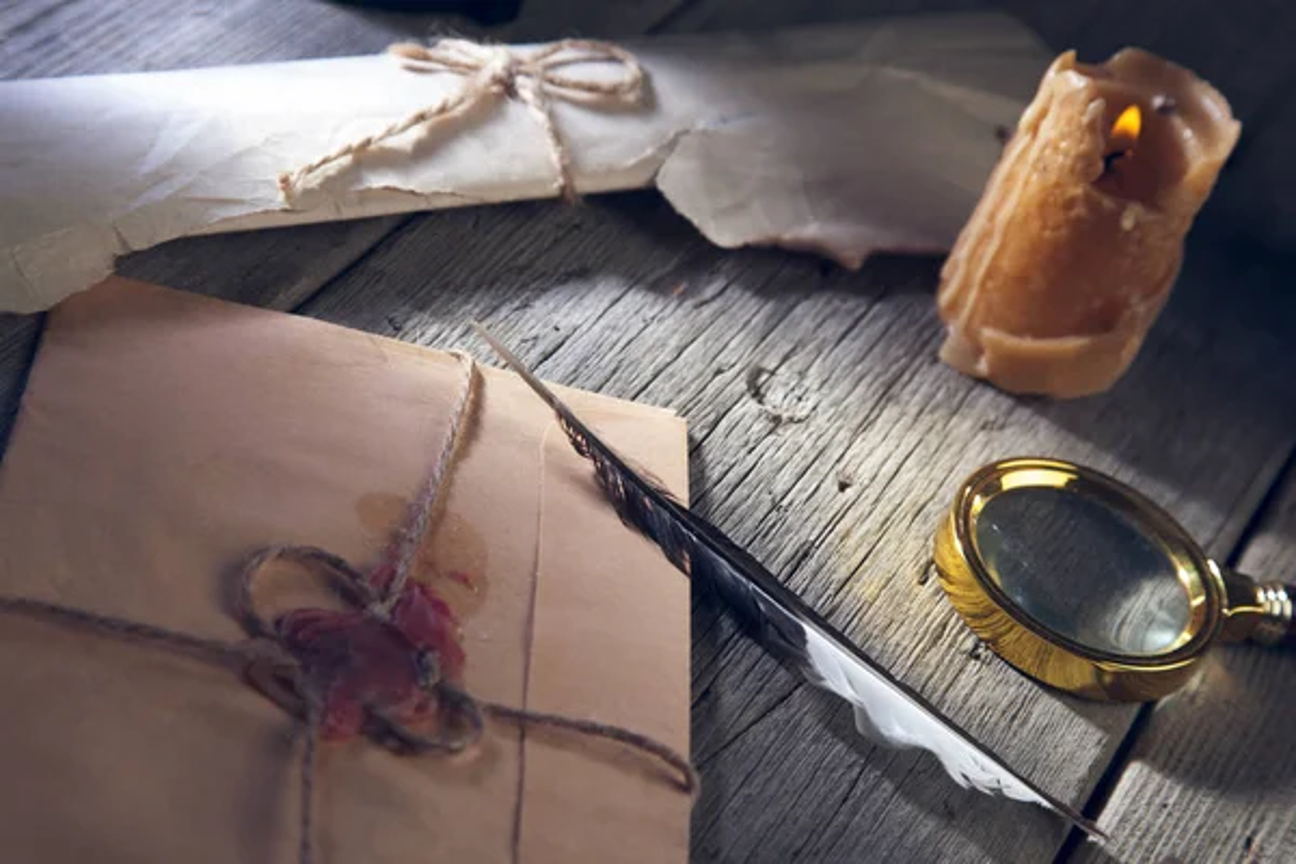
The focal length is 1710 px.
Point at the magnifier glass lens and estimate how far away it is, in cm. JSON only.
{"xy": [1083, 571], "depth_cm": 43.6}
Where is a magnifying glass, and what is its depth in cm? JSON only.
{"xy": [1091, 584], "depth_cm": 43.4}
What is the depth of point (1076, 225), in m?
0.446
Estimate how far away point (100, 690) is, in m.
0.356
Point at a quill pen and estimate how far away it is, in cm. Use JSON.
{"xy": [789, 618], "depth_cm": 39.8}
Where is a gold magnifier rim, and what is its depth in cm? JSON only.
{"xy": [1037, 636], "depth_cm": 41.6}
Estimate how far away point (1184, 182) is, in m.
0.440
